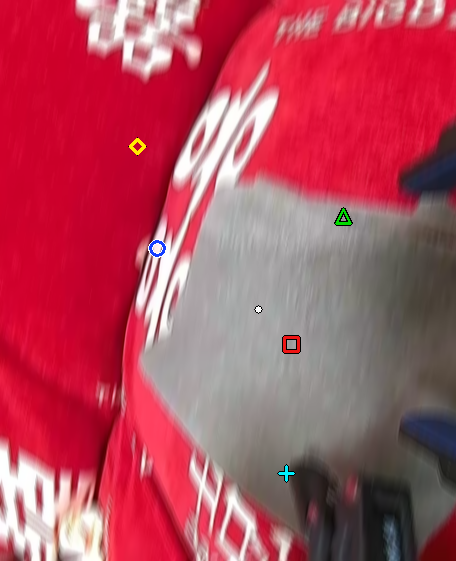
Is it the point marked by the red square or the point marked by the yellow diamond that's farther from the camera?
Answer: point marked by the yellow diamond
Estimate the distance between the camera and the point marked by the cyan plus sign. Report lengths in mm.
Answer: 185
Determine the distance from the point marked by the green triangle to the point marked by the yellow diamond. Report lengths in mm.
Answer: 381
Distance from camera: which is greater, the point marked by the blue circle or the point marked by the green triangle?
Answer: point marked by the blue circle
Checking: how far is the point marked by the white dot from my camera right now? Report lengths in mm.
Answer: 224
